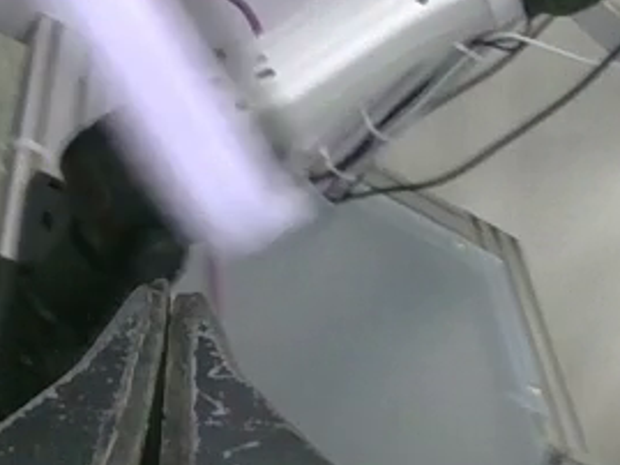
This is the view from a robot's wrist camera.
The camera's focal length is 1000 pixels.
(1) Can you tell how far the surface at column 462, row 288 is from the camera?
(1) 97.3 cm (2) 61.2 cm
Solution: (1)
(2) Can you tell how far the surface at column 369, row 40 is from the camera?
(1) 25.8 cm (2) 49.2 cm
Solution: (2)
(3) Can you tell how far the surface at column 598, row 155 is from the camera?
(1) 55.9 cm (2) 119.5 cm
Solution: (2)
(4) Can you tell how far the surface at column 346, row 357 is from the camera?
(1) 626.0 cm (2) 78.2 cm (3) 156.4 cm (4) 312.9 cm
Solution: (2)
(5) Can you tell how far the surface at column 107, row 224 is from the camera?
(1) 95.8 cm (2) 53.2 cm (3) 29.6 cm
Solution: (2)
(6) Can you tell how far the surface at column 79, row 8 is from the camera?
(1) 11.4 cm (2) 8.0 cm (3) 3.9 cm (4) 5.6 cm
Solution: (1)
